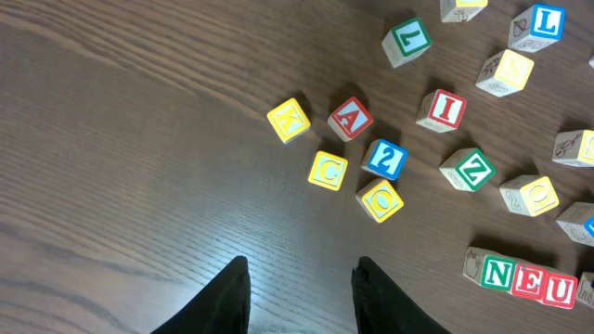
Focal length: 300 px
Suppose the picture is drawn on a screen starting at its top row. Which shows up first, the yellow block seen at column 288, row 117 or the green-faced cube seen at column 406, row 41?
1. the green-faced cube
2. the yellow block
1.
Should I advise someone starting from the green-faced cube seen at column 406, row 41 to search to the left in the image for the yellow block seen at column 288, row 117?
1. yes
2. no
1.
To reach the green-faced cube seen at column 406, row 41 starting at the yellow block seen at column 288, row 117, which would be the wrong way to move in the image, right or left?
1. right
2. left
2.
